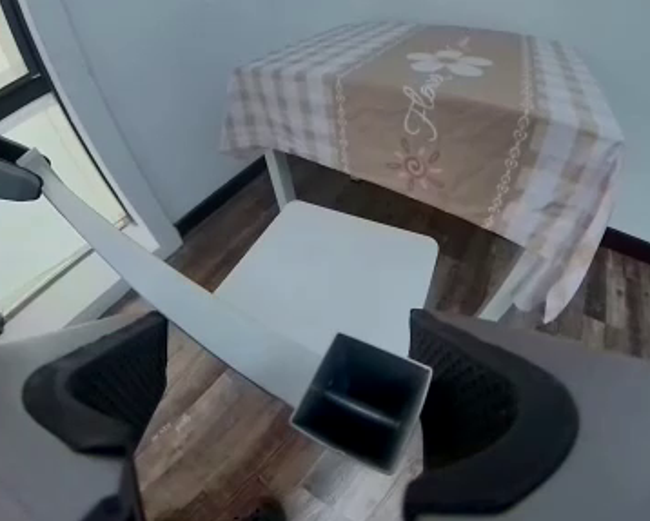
The surface at (193, 93) is how far from the camera (mm)? No need to be exact. Digits only.
Answer: 897
The surface at (275, 108) is how far from the camera (mm)? No need to be exact. Digits only.
Answer: 576
The surface at (331, 180) is less than 600 mm from camera, true? (yes/no)
Answer: No.
Is the surface at (458, 146) further back in the scene than the surface at (55, 269)? (yes/no)
Answer: No.
In the actual world, the surface at (55, 269) is how far from the surface at (458, 146) (mm)? No need to be exact. Digits only.
Answer: 1654
Can you tell how far the surface at (216, 75) is from the camera (mm)? No need to be exact. Digits only.
Answer: 933
Tell me the distance from the camera to the surface at (62, 126). Give it in mm. No need to be exact. Digits only.
Answer: 755
